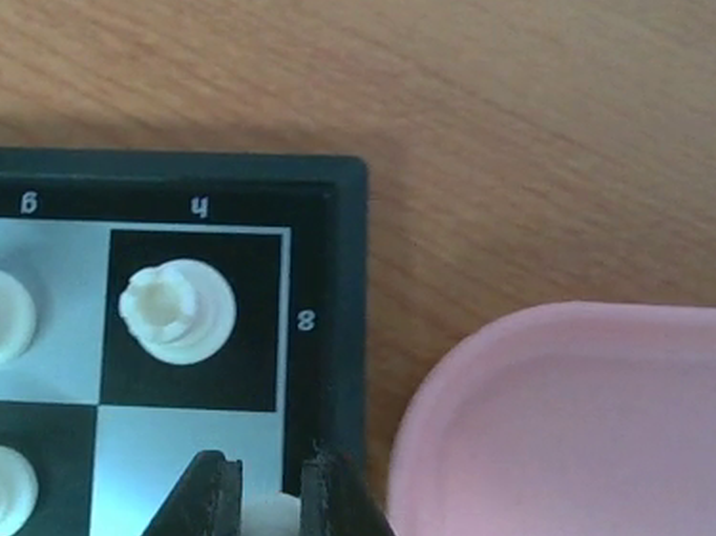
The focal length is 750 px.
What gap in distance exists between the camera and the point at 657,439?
149mm

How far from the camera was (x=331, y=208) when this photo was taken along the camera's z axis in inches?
5.34

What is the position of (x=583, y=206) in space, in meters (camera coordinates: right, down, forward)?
(0.045, -0.012, 0.156)

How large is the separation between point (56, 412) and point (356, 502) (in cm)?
7.5

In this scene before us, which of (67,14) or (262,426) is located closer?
(262,426)

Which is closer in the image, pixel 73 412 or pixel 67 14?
pixel 73 412

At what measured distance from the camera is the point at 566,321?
0.462 ft

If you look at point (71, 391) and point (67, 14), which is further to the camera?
point (67, 14)

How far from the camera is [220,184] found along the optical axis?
13.4 centimetres

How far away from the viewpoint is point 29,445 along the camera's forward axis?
0.417ft

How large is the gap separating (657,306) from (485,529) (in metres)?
0.055

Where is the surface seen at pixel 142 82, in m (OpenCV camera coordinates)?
(-0.045, -0.039, 0.152)

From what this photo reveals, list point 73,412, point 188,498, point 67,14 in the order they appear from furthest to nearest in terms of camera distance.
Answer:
point 67,14 > point 73,412 > point 188,498

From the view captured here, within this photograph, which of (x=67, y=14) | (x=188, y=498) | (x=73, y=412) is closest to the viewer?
(x=188, y=498)

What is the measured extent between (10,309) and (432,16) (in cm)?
10.2

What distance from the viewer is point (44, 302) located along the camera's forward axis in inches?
5.10

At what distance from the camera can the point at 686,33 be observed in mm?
161

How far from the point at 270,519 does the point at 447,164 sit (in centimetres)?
8.1

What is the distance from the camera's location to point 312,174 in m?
0.136

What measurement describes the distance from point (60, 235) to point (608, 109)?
0.112 meters

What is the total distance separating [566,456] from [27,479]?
9.8 centimetres

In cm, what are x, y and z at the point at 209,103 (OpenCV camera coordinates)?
(-3.1, -3.4, 15.3)

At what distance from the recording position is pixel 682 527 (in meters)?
0.148
